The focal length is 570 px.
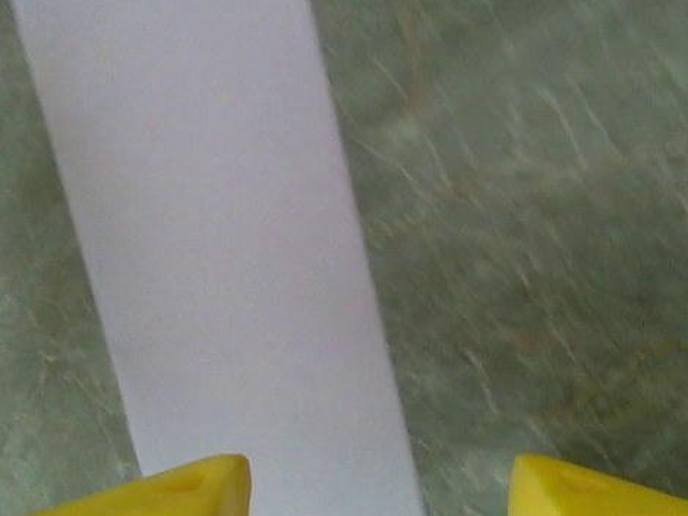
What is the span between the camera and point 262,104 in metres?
0.123

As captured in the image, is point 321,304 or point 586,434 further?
point 321,304

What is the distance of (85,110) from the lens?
0.547ft

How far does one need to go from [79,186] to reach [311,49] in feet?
0.327

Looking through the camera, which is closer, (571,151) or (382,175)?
(571,151)

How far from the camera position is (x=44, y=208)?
7.64 inches

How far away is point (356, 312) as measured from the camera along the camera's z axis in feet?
0.383

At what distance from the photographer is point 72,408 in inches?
8.24

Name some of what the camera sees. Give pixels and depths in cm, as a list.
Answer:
- paper (199,213): 14.3 cm

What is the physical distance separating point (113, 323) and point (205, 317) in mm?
47

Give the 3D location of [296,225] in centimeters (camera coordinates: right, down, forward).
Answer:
(-1.0, -0.7, 12.3)

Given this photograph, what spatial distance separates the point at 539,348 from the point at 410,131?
0.143 ft

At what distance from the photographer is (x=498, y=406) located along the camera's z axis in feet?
0.328

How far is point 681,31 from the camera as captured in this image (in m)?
0.072

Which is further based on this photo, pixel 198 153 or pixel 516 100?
pixel 198 153

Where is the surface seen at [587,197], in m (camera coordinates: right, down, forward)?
(0.037, -0.009, 0.084)

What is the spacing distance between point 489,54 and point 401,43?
1.7 centimetres

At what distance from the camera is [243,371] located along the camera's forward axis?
5.65 inches
